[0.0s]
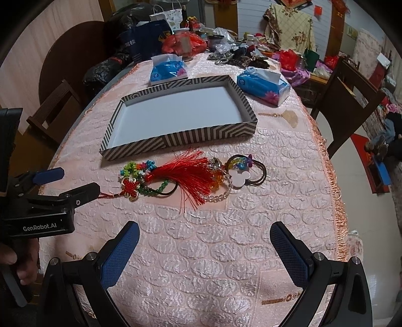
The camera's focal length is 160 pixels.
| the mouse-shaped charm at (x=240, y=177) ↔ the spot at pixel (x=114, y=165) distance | 26 centimeters |
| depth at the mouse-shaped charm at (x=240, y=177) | 25 centimeters |
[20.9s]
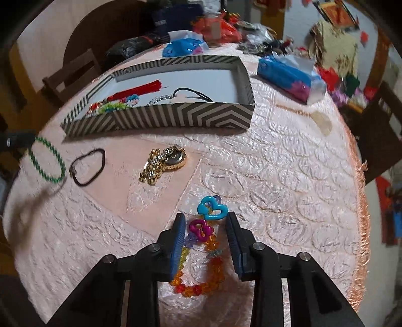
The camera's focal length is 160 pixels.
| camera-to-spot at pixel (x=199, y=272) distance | 10 centimeters |
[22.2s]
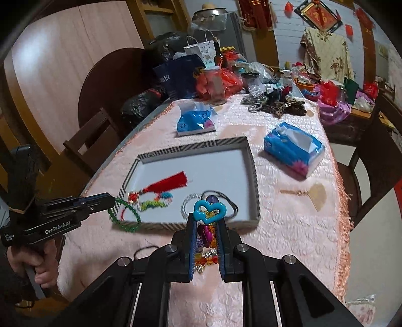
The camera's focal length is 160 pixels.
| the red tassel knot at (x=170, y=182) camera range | 38 centimeters |
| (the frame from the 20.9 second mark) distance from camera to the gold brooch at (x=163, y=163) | 15 centimeters |
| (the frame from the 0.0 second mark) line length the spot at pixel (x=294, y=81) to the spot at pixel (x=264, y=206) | 174 centimeters |
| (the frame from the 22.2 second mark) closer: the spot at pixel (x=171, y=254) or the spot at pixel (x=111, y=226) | The spot at pixel (x=171, y=254) |
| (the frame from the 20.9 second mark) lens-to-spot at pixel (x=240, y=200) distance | 13 centimeters |
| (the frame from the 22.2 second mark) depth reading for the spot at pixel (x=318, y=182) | 27 centimeters |
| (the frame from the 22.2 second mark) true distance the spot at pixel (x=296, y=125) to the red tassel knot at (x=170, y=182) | 43 centimeters |
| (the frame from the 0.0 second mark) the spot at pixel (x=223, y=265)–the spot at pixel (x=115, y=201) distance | 22 centimeters |
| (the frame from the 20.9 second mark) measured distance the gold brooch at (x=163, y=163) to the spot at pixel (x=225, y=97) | 15 centimeters |
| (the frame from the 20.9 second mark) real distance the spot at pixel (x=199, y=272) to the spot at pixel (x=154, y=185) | 9 centimeters |
